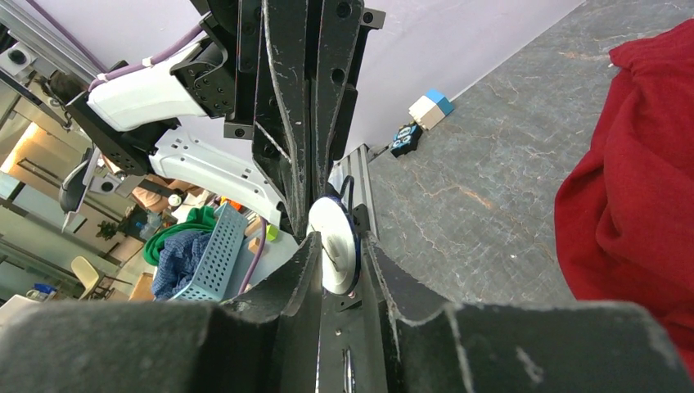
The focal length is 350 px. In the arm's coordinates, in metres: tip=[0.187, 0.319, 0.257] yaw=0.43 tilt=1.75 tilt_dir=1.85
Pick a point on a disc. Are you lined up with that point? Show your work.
Disc: pixel (328, 219)
Going straight down, the gripper lands at: (341, 237)
Error right in the image ≈ -0.004 m
Error up in the image ≈ 0.011 m
Image right, in the arm's axes = (cos(yaw), sin(yaw)) = (cos(0.43), sin(0.43)) = (0.909, 0.417)
Image up, in the arm's axes = (-sin(yaw), cos(yaw)) = (-0.417, 0.909)
Move = error right · image right + error up · image up = -0.004 · (0.909, 0.417) + 0.011 · (-0.417, 0.909) = (-0.008, 0.008) m
Goal = tip + move = (0.187, 0.319) + (-0.008, 0.008) = (0.179, 0.327) m
Distance to move = √((-0.008)² + 0.008²) = 0.011 m
Lined up (within 0.02 m)? 0.011 < 0.02, so yes
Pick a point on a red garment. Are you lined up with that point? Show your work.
Red garment: pixel (625, 196)
Going straight down, the gripper lands at: (341, 237)
Error right in the image ≈ 0.125 m
Error up in the image ≈ 0.092 m
Image right, in the arm's axes = (cos(yaw), sin(yaw)) = (cos(0.43), sin(0.43)) = (0.909, 0.417)
Image up, in the arm's axes = (-sin(yaw), cos(yaw)) = (-0.417, 0.909)
Move = error right · image right + error up · image up = 0.125 · (0.909, 0.417) + 0.092 · (-0.417, 0.909) = (0.075, 0.136) m
Goal = tip + move = (0.187, 0.319) + (0.075, 0.136) = (0.262, 0.455) m
Distance to move = √(0.075² + 0.136²) = 0.155 m
Lined up (within 0.02 m)? 0.155 ≥ 0.02, so no
